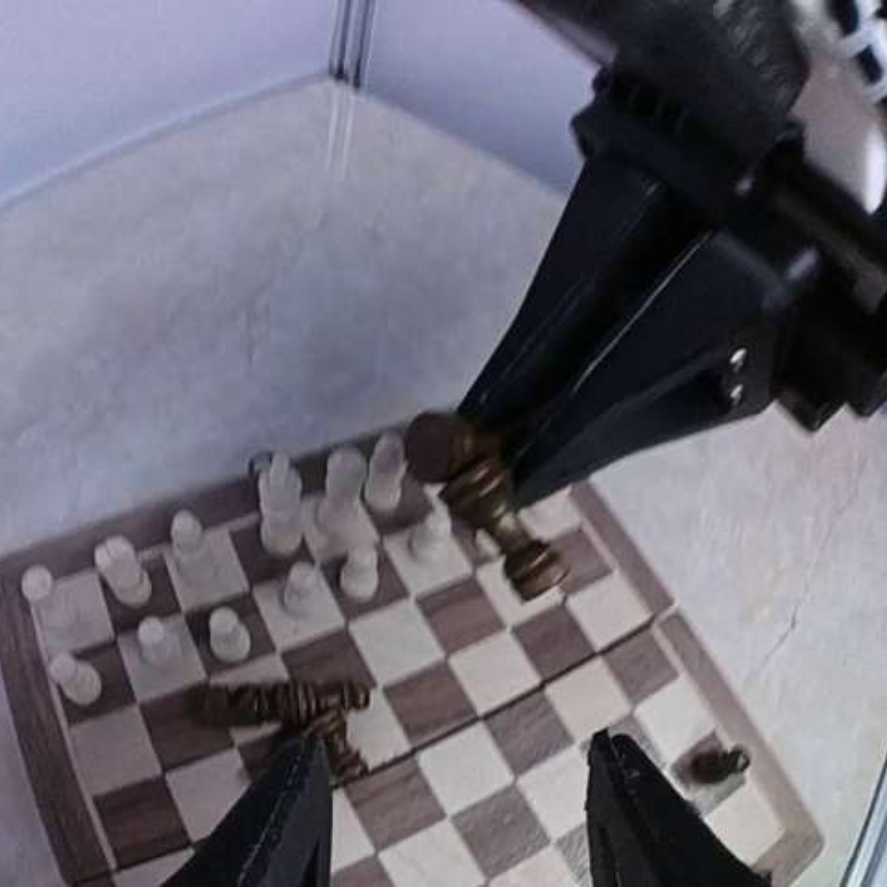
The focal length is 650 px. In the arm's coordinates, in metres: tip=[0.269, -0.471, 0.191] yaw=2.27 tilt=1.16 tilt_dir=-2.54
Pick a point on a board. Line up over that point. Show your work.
Board: at (494, 684)
Spot straight below the gripper: (368, 842)
Gap right in the picture ~ 0.049 m
Gap up in the picture ~ 0.066 m
Picture right, in the arm's axes = (cos(yaw), sin(yaw)) = (cos(2.27), sin(2.27)) = (-0.644, 0.765)
Picture up, in the arm's axes = (-sin(yaw), cos(yaw)) = (-0.765, -0.644)
Move = gap right * picture right + gap up * picture up = 0.049 * (-0.644, 0.765) + 0.066 * (-0.765, -0.644) = (-0.082, -0.005) m
New position = tip + move = (0.269, -0.471) + (-0.082, -0.005) = (0.187, -0.476) m
Length of the move = sqrt((-0.082)**2 + (-0.005)**2) = 0.082 m
Lined up before the move (within 0.02 m)? 0.082 >= 0.02, so no
